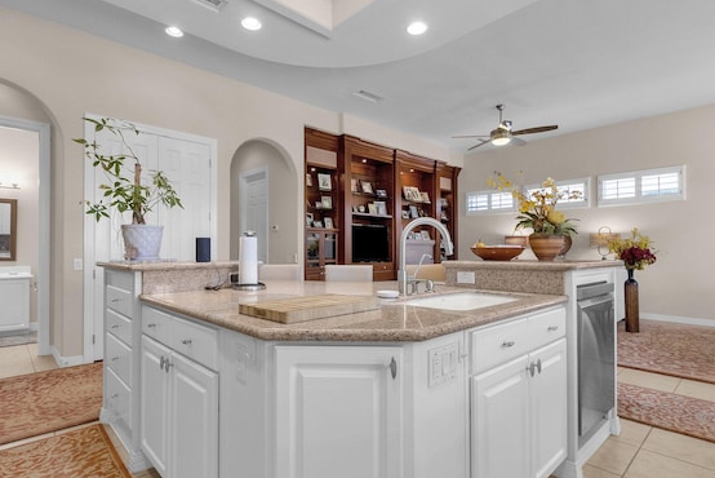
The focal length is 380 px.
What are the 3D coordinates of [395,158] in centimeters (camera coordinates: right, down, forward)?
(66, -143, 676)

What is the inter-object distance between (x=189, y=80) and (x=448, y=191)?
5783mm

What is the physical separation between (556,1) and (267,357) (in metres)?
3.60

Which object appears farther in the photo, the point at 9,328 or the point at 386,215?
the point at 386,215

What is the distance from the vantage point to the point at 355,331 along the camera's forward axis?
1116 millimetres

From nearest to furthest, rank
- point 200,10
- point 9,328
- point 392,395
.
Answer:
point 392,395, point 200,10, point 9,328

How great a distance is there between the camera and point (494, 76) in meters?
4.58

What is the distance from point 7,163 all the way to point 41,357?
114 inches

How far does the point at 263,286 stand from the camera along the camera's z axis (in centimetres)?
226

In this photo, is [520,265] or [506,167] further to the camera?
[506,167]

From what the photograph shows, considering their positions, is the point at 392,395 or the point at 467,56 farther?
the point at 467,56

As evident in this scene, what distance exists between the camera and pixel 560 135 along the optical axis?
7065 millimetres

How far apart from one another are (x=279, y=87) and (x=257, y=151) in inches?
56.2

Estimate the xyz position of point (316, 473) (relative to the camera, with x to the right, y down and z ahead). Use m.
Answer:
(-0.12, 0.69, 1.11)

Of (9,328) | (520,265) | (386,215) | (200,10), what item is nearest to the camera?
(520,265)

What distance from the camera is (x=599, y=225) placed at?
6641 millimetres

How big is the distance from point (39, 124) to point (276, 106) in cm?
258

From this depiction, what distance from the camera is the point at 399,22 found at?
3.03m

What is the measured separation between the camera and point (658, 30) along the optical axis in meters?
3.63

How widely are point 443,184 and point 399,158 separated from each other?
1759 mm

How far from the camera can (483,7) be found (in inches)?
111

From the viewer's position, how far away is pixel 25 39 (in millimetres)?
3143

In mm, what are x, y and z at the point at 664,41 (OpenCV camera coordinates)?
(2983, -1923, 3846)
